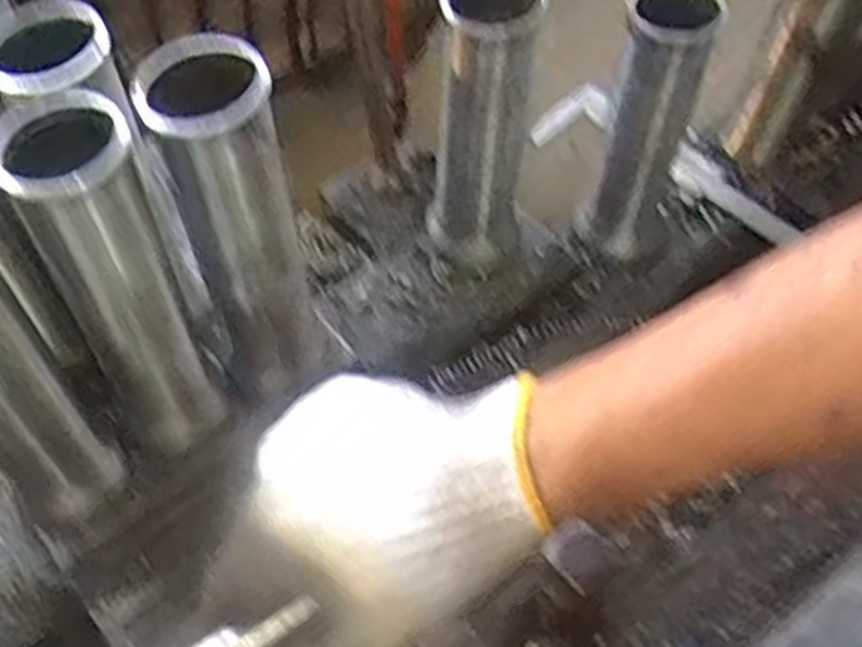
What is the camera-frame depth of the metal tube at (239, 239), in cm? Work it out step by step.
Edge pixels: (177, 37), (303, 384)
True size parallel to the image plane ≈ 16.9 cm
Apparent size = √((303 − 177)² + (384 − 37)²) = 369 px
Focal length ≈ 910 px
Depth = focal length × true size / apparent size = 910 × 16.9 / 369 = 41.7 cm
